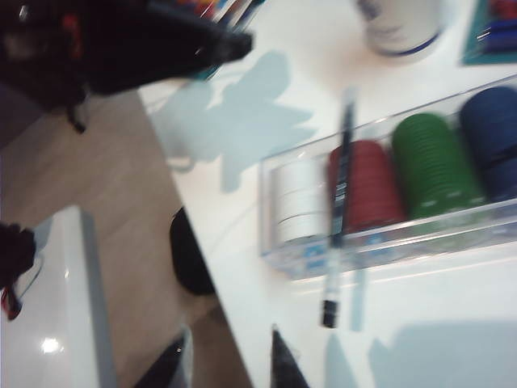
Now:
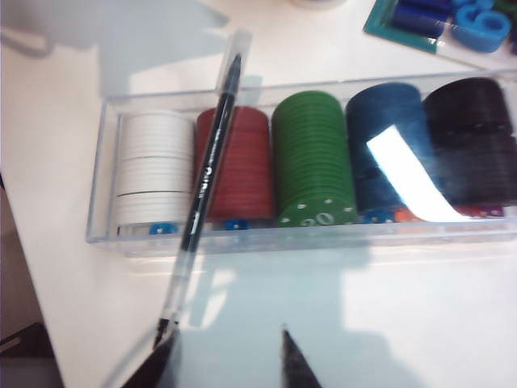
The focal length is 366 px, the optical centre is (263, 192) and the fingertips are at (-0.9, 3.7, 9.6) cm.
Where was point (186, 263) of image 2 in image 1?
[337, 258]
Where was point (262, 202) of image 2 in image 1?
[392, 207]
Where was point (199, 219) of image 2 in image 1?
[342, 222]
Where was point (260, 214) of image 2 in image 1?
[391, 217]
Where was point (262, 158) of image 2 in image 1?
[384, 174]
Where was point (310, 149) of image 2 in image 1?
[427, 155]
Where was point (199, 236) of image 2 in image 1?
[344, 236]
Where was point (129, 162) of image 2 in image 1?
[281, 198]
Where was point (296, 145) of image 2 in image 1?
[412, 155]
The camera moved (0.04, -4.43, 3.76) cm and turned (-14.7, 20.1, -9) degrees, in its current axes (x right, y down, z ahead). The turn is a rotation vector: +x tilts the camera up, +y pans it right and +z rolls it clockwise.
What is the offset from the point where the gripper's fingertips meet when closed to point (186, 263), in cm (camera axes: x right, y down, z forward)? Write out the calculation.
Match in image 1: (337, 258)
Lens distortion: small
With the camera's turn undone = (337, 258) rotated by (14.7, -20.1, 9) degrees = (203, 163)
Shift in y = 163 - 263 = -100 px
Pixels from centre = 163 - 192 = -29 px
Depth = (focal length × move down - pixels from centre × move ahead) / shift = (366 × (-4.43) - (-29) × 3.76) / (-100) = (-1621.38 - (-109.04)) / (-100) = -1512.34 / (-100) = 15.1 cm
Right of the camera = (x - centre x) × depth / focal length = (186 - 263) × 15.1 / 366 = -3.2 cm
Down from the camera = (y - centre y) × depth / focal length = (263 - 192) × 15.1 / 366 = 2.9 cm
From the fingertips = (right, down, depth) - fingertips = (-3.2, 2.9, 15.1) - (-0.9, 3.7, 9.6) = (-2.3, -0.8, 5.5) cm
Would closing now pinch that exact spot? no
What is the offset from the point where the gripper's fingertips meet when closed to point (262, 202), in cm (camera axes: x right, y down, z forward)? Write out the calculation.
Match in image 1: (392, 207)
Lens distortion: small
With the camera's turn undone = (392, 207) rotated by (14.7, -20.1, 9) degrees = (263, 123)
Shift in y = 123 - 202 = -79 px
Pixels from centre = 123 - 192 = -69 px
Depth = (focal length × move down - pixels from centre × move ahead) / shift = (366 × (-4.43) - (-69) × 3.76) / (-79) = (-1621.38 - (-259.44)) / (-79) = -1361.94 / (-79) = 17.2 cm
Right of the camera = (x - centre x) × depth / focal length = (262 - 263) × 17.2 / 366 = 0.0 cm
Down from the camera = (y - centre y) × depth / focal length = (202 - 192) × 17.2 / 366 = 0.5 cm
From the fingertips = (right, down, depth) - fingertips = (0.0, 0.5, 17.2) - (-0.9, 3.7, 9.6) = (0.9, -3.2, 7.6) cm
Would closing now pinch that exact spot? no
